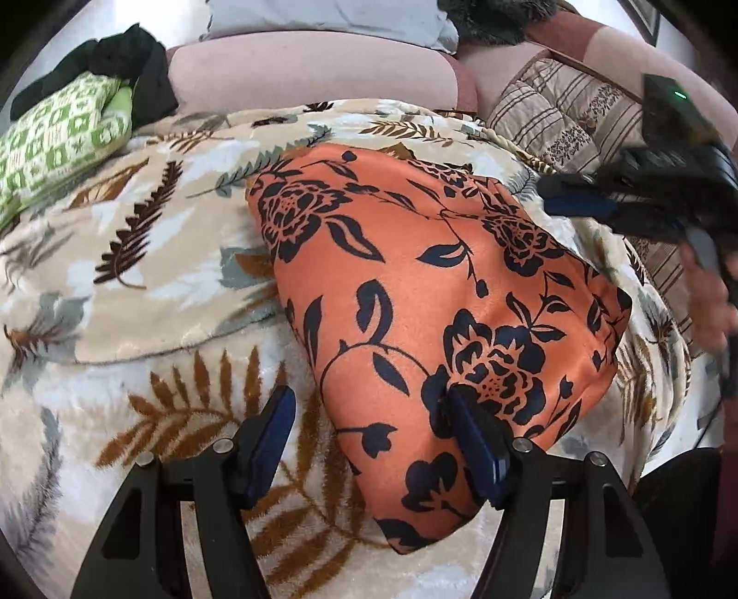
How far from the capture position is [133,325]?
150 millimetres

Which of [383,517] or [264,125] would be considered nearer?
[383,517]

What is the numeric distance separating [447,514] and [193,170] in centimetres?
40.8

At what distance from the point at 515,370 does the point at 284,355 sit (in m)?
0.13

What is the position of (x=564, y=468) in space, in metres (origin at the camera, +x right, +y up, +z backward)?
(0.062, -0.048, -0.063)

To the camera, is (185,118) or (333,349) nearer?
(333,349)

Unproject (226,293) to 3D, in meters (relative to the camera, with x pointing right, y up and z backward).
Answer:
(-0.102, 0.017, -0.185)

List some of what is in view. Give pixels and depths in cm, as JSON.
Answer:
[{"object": "leaf-print blanket", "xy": [151, 285], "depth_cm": 17.5}, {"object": "orange floral garment", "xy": [438, 295], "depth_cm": 12.5}]

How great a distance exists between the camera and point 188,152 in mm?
296

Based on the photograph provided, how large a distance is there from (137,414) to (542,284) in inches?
9.97

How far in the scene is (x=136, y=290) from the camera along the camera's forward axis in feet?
0.55

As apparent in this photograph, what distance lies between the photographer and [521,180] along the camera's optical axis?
416 millimetres

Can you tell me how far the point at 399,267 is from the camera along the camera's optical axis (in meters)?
0.13

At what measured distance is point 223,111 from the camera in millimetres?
364

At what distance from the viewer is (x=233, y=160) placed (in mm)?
290

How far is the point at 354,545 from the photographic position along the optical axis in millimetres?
109

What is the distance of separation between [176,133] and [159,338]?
0.42 m

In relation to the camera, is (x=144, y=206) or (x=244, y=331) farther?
(x=144, y=206)
